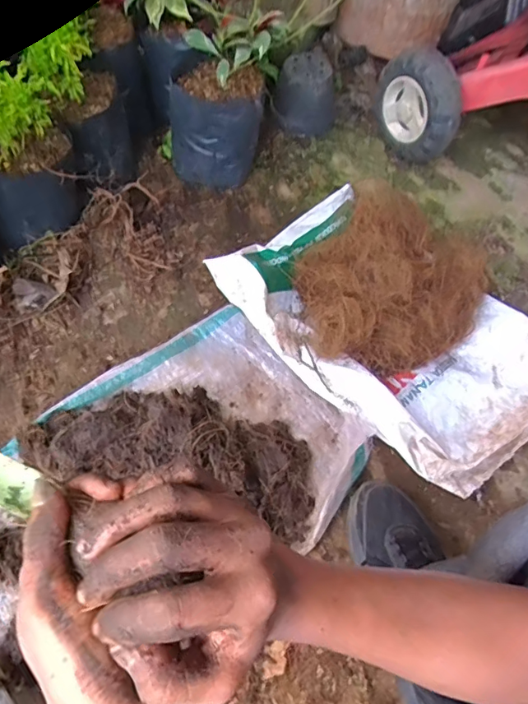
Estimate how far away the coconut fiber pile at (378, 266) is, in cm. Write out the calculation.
Edge pixels: (315, 243), (459, 343)
Physical size ≈ 25.4 cm
Size in the image = √((459 − 315)² + (343 − 243)²) = 175 px
Focal length ≈ 480 px
Depth = focal length × physical size / size in the image = 480 × 25.4 / 175 = 69.7 cm
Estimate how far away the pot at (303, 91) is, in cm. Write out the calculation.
Edge pixels: (316, 46), (315, 136)
Physical size ≈ 17.5 cm
Size in the image = √((316 − 315)² + (136 − 46)²) = 90 px
Depth = focal length × physical size / size in the image = 480 × 17.5 / 90 = 93.3 cm
